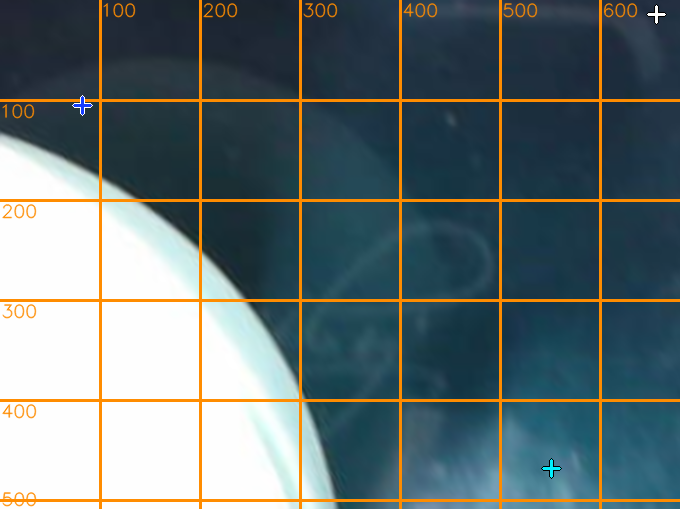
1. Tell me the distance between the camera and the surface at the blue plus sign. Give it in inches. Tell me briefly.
Maybe 5.8 inches.
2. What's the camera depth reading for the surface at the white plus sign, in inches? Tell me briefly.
It's about 5.1 inches away.
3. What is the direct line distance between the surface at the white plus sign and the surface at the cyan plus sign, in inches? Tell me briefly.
~2.6 inches
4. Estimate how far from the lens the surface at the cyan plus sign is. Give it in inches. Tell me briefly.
5.7 inches.
